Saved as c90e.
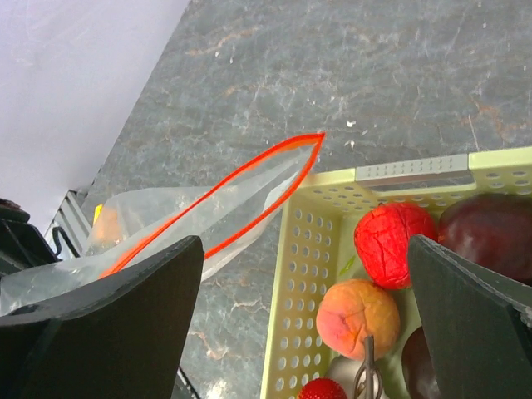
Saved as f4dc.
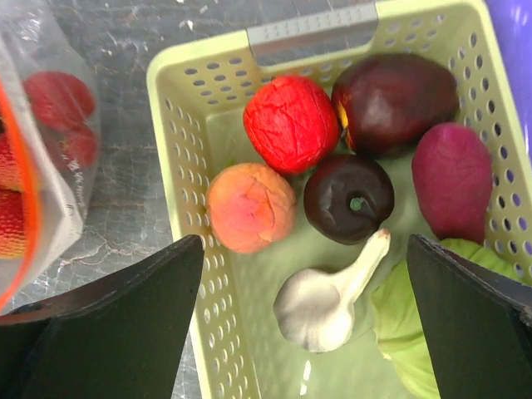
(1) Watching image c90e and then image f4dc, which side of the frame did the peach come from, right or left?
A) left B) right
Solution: B)
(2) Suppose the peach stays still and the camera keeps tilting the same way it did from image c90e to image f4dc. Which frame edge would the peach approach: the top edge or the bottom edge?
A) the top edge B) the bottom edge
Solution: A)
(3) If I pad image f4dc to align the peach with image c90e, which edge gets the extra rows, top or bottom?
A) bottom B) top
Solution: B)
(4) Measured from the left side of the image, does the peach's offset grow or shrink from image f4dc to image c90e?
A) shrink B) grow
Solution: B)
